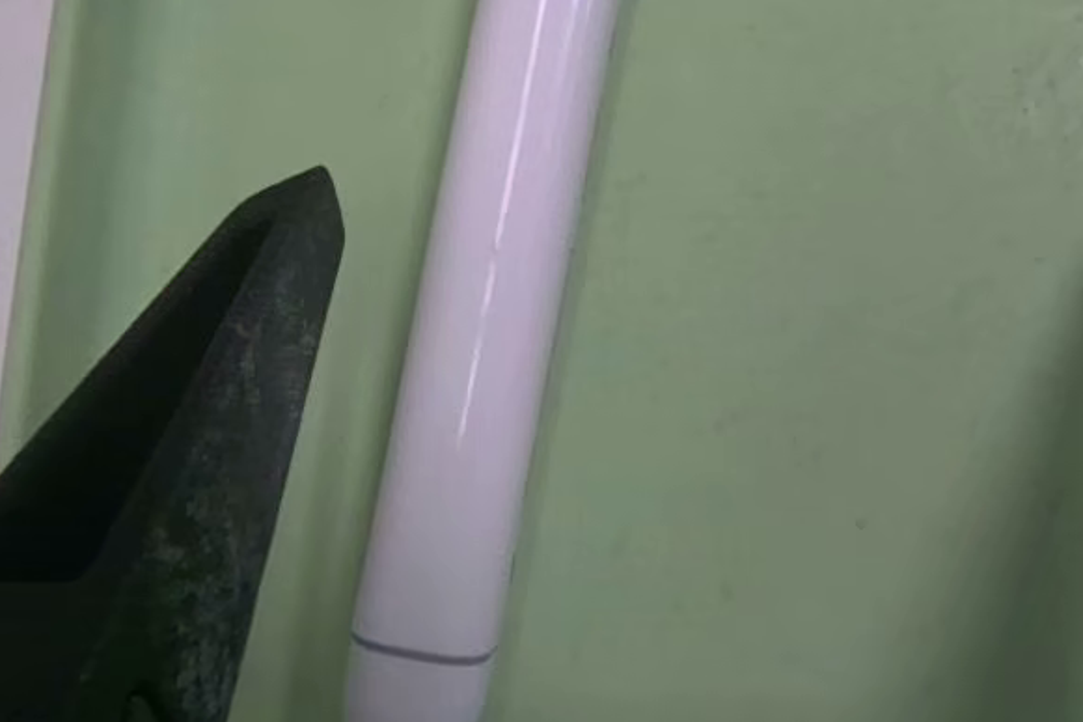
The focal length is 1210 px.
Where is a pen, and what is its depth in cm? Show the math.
Position in the image: (520, 208)
Edges: (425, 253), (566, 280)
Apparent size = √((566 − 425)² + (280 − 253)²) = 144 px
Physical size ≈ 1.6 cm
Depth = focal length × physical size / apparent size = 1210 × 1.6 / 144 = 13.4 cm
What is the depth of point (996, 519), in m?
0.145
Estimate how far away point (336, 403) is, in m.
0.146
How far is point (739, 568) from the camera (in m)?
0.145
